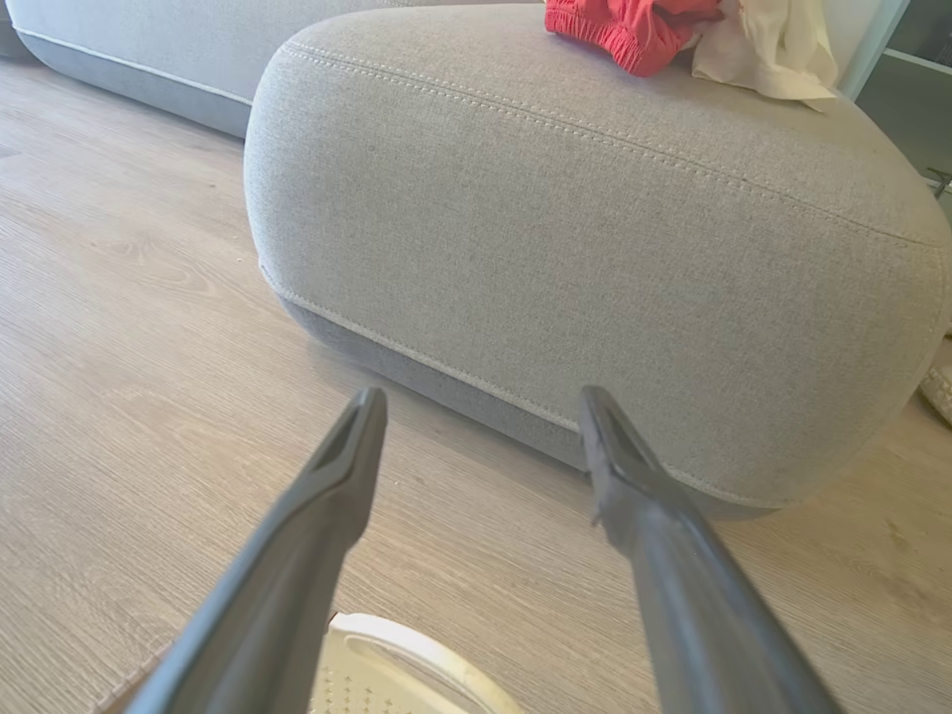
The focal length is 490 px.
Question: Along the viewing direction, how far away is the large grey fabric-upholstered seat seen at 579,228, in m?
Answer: 0.322

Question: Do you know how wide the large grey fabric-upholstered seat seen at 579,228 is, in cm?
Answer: 31.5

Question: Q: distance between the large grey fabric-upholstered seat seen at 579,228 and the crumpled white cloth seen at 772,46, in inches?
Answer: 7.7

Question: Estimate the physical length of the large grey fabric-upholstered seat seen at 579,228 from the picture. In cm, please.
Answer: 53.9

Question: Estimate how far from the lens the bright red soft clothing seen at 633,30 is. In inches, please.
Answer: 12.6

